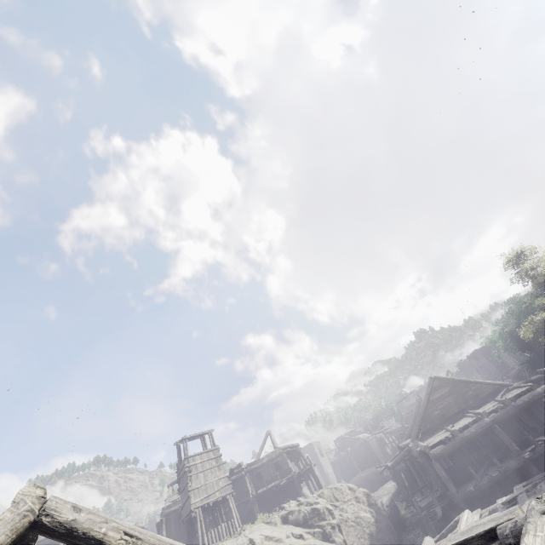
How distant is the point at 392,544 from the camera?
21.0 meters

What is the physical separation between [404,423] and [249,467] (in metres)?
41.9

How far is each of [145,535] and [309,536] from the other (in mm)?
19963

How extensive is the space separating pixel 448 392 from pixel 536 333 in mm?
7336

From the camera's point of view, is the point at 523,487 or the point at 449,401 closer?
the point at 523,487

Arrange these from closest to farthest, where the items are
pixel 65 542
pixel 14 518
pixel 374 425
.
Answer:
pixel 14 518, pixel 65 542, pixel 374 425

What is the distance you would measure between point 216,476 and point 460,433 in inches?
793

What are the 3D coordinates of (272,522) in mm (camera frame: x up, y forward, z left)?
(-17570, 19156, -30)

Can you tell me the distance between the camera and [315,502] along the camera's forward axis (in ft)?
66.8

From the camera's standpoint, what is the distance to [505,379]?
130 feet

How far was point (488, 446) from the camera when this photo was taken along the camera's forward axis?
18.6m

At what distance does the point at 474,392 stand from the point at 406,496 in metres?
10.0

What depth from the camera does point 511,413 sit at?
58.6 ft

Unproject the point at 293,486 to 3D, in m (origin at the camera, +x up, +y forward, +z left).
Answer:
(-23.97, 30.50, -2.34)

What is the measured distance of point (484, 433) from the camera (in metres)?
19.2

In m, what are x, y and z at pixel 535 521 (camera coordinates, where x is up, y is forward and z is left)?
(-2.85, 3.12, -3.01)

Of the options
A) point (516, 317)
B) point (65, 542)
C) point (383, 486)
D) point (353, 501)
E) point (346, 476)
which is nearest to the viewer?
point (65, 542)

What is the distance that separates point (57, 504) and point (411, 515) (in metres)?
22.0

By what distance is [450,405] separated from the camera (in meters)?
21.0

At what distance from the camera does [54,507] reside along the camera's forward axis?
425 cm

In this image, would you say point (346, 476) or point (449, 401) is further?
point (346, 476)

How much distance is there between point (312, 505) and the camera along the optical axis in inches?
799

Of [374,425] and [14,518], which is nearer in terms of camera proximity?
[14,518]
